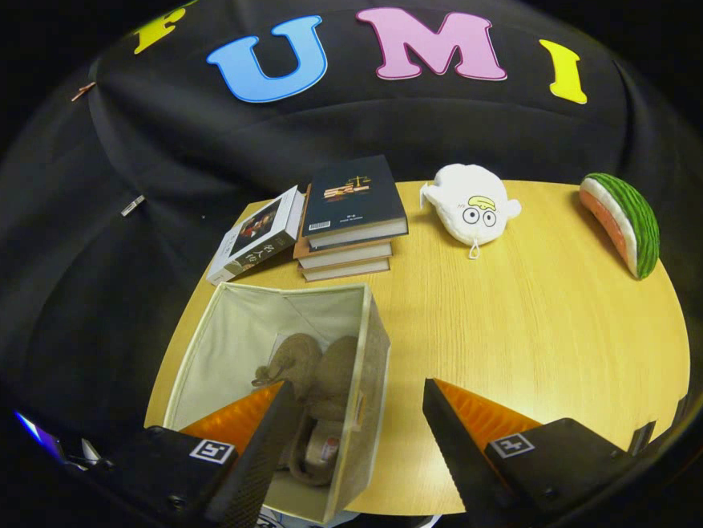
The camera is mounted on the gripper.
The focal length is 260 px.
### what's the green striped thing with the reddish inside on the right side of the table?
it's a plush toy shaped like a slice of watermelon.

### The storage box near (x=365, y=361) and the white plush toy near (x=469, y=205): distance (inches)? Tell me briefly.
Roughly 13.8 in in a straight line.

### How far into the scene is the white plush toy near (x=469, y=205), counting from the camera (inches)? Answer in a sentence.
Its depth is about 16.2 in.

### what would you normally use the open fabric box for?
storing things

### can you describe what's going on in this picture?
a two-fingered gripper with orange parts is reaching over a light wooden table in front of a black cloth with big colorful letters on it. on the table there are some books, a couple of soft toys and an open fabric box with brown plush things inside.

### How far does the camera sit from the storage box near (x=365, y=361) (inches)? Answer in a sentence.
Its depth is about 8.2 in.

